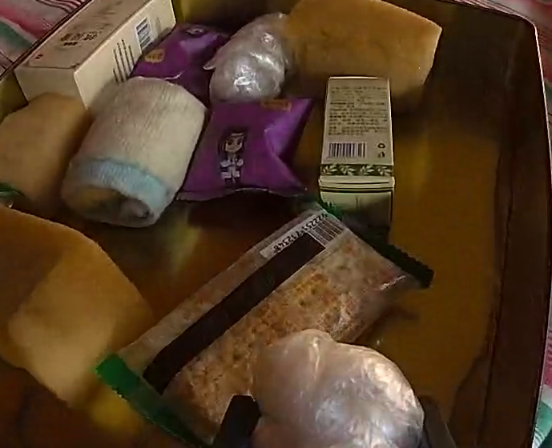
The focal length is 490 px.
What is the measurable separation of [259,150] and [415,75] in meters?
0.083

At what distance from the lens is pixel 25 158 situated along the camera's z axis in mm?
213

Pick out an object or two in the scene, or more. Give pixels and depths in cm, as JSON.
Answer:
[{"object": "dark gold tray", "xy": [536, 199], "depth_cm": 16.2}, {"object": "small green box", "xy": [360, 135], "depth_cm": 20.3}]

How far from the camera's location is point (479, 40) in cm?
24.0

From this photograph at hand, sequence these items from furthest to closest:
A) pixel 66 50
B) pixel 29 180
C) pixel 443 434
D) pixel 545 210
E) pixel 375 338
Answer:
pixel 66 50 > pixel 29 180 > pixel 375 338 > pixel 545 210 > pixel 443 434

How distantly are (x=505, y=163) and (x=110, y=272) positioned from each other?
0.185 m

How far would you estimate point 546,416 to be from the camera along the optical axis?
5.98 inches

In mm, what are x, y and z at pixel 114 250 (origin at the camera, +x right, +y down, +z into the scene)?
(-75, 11, 221)

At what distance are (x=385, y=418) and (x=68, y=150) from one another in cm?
20.0

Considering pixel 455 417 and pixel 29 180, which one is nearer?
pixel 455 417

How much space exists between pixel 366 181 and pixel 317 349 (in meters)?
0.100

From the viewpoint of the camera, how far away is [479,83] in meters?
0.257

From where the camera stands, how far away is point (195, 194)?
217 millimetres

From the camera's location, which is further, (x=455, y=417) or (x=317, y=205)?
(x=317, y=205)

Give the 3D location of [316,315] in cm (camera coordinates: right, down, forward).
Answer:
(1.3, 3.0, 15.9)

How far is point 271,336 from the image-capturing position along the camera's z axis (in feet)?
0.505

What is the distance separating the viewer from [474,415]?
0.516 feet

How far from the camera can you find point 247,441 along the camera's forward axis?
0.310ft
